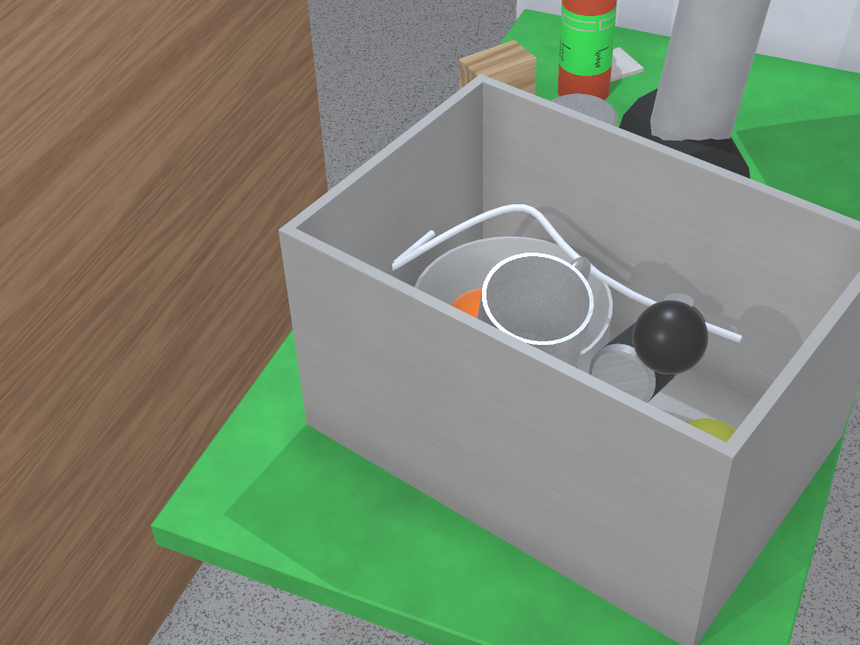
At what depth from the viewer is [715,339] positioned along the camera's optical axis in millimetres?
1096

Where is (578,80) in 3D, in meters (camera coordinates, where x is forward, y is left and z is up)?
(1.424, -0.167, 0.273)

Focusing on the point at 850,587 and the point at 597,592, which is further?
the point at 850,587

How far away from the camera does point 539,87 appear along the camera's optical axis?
4.841ft

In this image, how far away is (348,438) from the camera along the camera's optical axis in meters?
1.07

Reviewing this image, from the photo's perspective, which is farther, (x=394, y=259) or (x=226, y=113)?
(x=226, y=113)

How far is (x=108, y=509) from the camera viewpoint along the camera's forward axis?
1618mm

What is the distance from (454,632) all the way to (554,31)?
0.86m

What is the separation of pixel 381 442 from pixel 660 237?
0.29 m

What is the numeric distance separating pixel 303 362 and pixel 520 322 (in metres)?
0.18

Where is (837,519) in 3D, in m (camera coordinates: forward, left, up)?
(1.946, -0.626, -0.302)

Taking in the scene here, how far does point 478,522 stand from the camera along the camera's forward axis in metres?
1.02

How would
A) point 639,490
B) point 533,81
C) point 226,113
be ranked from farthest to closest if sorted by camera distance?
1. point 226,113
2. point 533,81
3. point 639,490

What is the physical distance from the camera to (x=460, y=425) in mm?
955

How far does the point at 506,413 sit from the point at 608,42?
635 mm

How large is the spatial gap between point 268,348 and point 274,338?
0.02m

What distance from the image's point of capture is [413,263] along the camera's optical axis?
1125 mm

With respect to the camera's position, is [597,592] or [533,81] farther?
[533,81]

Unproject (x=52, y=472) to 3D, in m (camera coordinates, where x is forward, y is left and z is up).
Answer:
(1.476, 0.440, -0.175)

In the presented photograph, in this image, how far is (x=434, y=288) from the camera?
44.26 inches

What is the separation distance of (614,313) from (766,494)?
0.28 metres

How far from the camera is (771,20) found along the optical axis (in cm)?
147.9

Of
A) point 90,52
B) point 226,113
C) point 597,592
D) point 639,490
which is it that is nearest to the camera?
point 639,490
